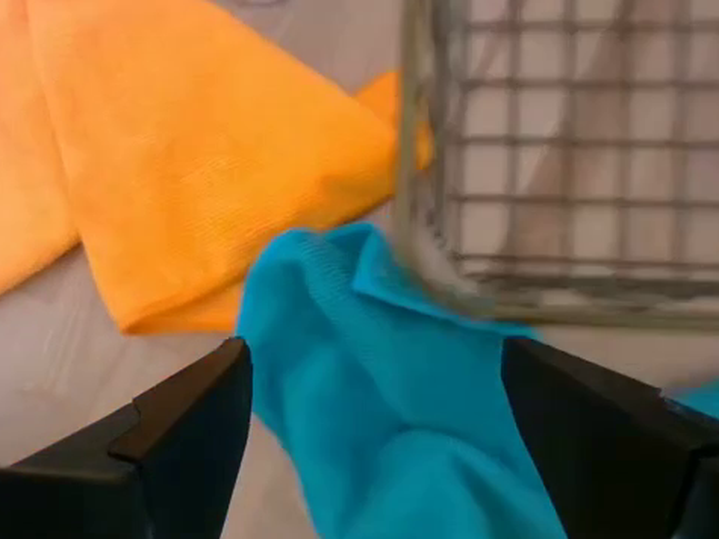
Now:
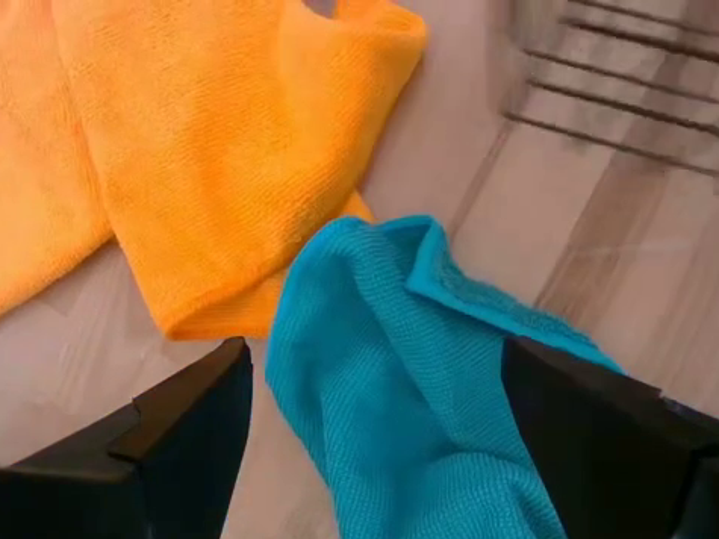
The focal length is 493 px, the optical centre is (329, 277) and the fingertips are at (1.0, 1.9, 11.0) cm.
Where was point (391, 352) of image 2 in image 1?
[343, 347]
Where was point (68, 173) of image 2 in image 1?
[43, 175]
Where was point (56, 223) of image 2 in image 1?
[33, 220]
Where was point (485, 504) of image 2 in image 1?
[434, 475]
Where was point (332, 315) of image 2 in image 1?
[287, 318]
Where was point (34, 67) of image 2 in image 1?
[13, 73]
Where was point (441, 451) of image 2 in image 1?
[394, 430]
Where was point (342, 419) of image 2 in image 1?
[306, 409]
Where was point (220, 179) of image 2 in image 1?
[178, 199]
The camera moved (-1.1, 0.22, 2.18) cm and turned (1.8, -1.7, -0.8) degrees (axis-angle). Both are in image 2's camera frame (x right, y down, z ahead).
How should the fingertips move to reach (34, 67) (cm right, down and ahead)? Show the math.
In image 1: (13, 73)
Lens distortion: small
With the camera's turn undone = (13, 73) rotated by (-1.8, 1.7, 0.8) degrees = (40, 90)
Shift in y = 90 - 67 = 23 px
Pixels from centre = 90 - 277 = -187 px
Depth = (focal length * move down - pixels from centre * move ahead) / shift = (493 * 0.22 - (-187) * 2.18) / 23 = (108.46 - (-407.66)) / 23 = 516.12 / 23 = 22.4 cm
Right of the camera ≈ -13.6 cm
Down from the camera ≈ -9.7 cm
From the fingertips = (right, down, depth) - fingertips = (-13.6, -9.7, 22.4) - (1.0, 1.9, 11.0) = (-14.6, -11.6, 11.4) cm
Is that point where the fingertips would close? no
